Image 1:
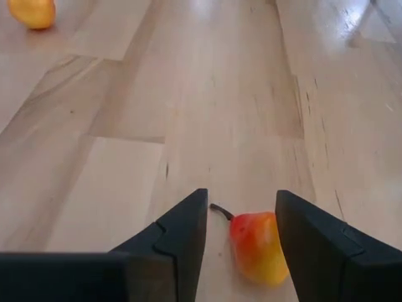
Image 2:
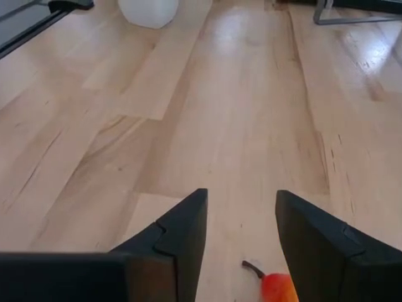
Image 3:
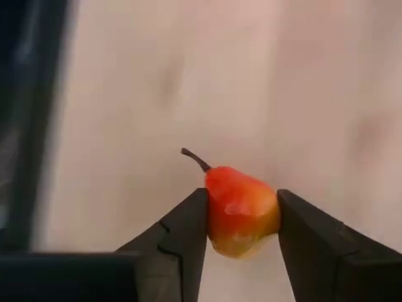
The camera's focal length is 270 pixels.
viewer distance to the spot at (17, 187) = 14.1 cm
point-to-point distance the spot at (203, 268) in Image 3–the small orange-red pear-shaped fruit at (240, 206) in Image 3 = 5.9 cm
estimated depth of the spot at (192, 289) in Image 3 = 7.2 cm
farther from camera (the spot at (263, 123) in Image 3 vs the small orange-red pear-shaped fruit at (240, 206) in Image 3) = The spot at (263, 123) in Image 3
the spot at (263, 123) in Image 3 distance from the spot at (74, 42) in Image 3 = 10.3 cm
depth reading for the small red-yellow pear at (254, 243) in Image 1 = 11.1 cm
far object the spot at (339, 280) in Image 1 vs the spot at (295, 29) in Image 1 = The spot at (295, 29) in Image 1
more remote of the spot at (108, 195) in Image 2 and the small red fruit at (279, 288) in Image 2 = The spot at (108, 195) in Image 2
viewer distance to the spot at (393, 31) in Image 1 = 30.3 cm
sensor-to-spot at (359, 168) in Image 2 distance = 21.0 cm
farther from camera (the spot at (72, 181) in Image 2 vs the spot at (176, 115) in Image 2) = The spot at (176, 115) in Image 2
